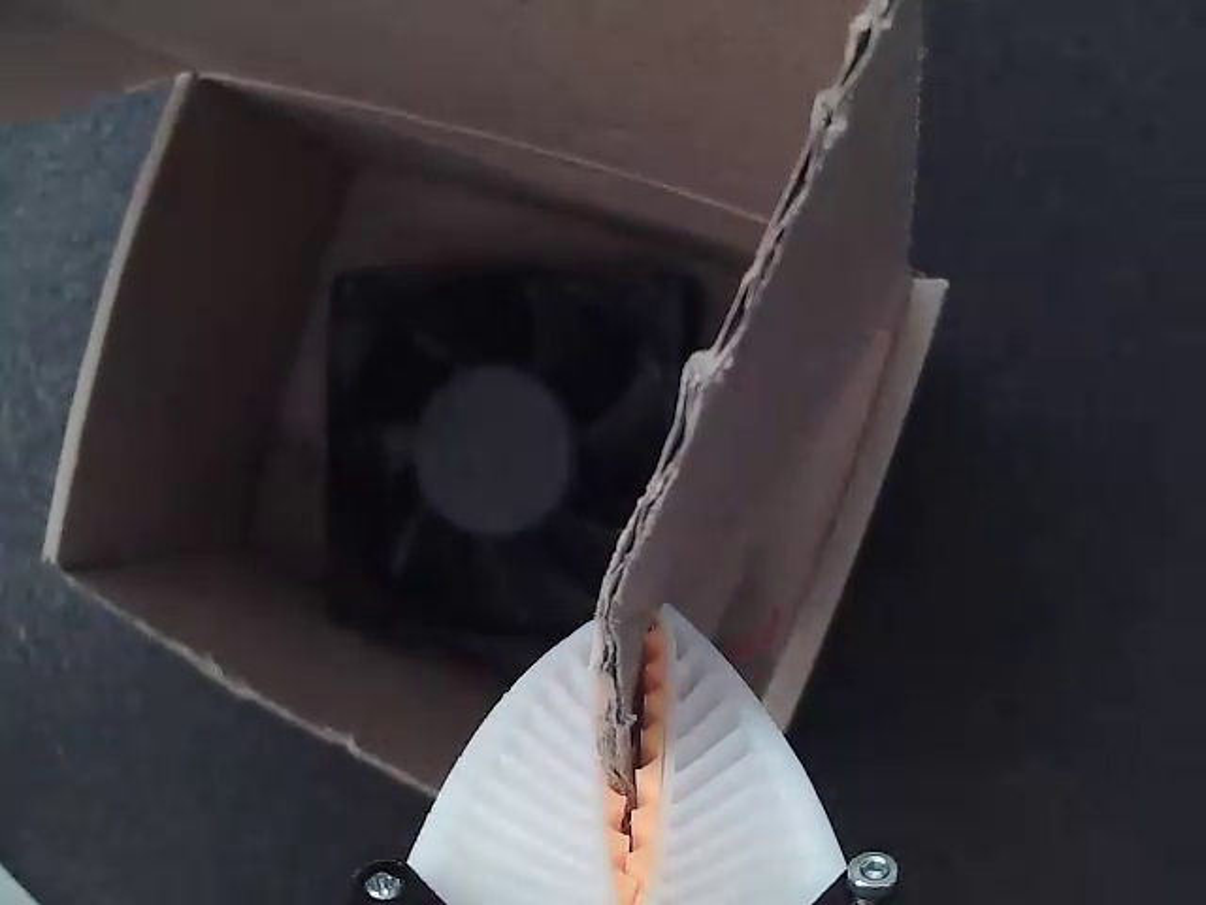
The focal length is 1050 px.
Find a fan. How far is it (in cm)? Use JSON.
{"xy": [500, 400], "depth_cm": 25.0}
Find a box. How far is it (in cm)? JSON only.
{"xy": [349, 132], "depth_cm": 23.5}
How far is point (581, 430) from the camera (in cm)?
24.8
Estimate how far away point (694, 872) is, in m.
0.104
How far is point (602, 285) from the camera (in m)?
0.245
